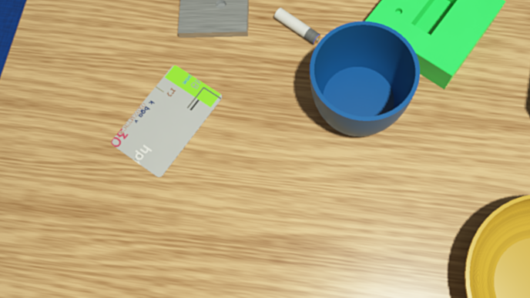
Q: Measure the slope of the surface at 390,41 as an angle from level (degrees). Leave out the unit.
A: 89
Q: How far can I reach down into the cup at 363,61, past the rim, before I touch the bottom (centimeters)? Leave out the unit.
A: 5.9
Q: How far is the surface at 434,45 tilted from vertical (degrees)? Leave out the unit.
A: 90
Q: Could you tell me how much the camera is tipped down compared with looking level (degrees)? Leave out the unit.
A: 73
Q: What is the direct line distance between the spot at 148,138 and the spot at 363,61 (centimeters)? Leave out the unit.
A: 19.0
